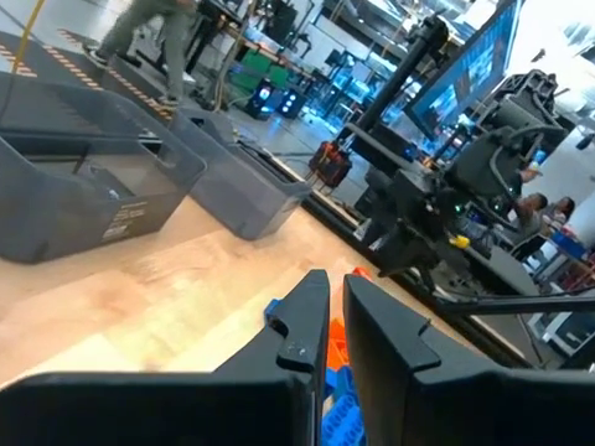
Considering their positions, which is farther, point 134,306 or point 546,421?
point 134,306

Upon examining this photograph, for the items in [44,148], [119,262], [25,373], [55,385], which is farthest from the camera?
[44,148]

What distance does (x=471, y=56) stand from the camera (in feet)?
4.20

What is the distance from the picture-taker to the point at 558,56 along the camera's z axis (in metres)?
3.81

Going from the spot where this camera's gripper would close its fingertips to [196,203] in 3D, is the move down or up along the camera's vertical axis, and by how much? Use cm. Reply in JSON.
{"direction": "up", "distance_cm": 4.5}

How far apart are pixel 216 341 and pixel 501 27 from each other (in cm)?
134.4

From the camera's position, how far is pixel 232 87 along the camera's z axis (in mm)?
4769

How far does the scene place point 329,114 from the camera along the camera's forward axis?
4.70m

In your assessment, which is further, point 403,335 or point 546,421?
point 403,335

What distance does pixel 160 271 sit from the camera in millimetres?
374

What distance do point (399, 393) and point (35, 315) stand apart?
0.897ft

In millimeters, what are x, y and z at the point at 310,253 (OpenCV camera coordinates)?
(20, 47, 628)

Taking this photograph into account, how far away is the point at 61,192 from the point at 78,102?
0.18 m

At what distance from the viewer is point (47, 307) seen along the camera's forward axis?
10.65 inches

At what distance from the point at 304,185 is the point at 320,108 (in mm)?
4298

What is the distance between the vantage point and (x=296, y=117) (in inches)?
190.09

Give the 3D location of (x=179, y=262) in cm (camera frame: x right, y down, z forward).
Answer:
(-12.0, 3.9, 40.4)

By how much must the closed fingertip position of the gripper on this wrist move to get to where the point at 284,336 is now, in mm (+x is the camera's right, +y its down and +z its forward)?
(-13, -1, -40)

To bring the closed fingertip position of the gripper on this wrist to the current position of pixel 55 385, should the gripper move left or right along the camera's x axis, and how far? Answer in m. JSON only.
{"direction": "left", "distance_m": 0.031}

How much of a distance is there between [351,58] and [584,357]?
169.52 inches

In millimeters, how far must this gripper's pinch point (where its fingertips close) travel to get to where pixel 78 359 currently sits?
218

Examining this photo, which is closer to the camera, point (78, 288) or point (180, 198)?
point (78, 288)

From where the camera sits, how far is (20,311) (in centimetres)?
25.6

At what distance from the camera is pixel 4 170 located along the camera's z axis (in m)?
0.25

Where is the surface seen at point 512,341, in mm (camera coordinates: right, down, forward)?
(437, 241, 808)

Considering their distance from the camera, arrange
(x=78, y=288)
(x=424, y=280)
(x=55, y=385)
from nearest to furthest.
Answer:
(x=55, y=385)
(x=78, y=288)
(x=424, y=280)

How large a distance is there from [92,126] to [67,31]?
166.02 inches
